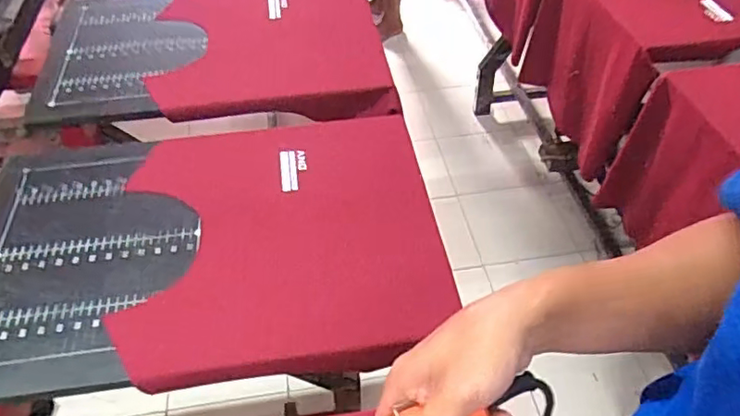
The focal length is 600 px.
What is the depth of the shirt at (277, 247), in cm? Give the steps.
Edges: (109, 316), (448, 316)
True size: about 45.2 cm
Apparent size = 448 - 109 = 339 px
Depth = focal length * true size / apparent size = 600 * 45.2 / 339 = 80.0 cm
